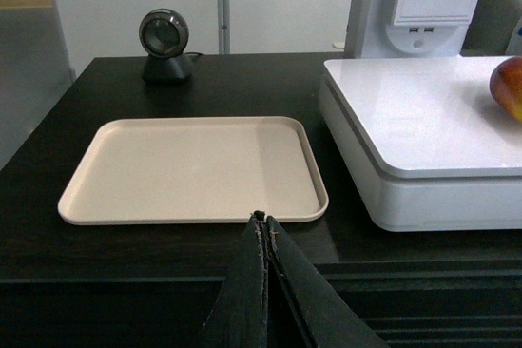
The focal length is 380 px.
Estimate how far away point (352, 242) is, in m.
0.382
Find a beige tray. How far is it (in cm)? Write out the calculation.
Pixel: (216, 169)
Opposite edges: (75, 172), (317, 168)
Span in pixels = √((317 - 75)² + (172 - 168)²) = 242 px
Physical span ≈ 30.2 cm
Depth = focal length · physical span / span in pixels = 380 · 30.2 / 242 = 47.4 cm
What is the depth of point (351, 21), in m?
0.685
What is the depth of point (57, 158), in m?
0.529
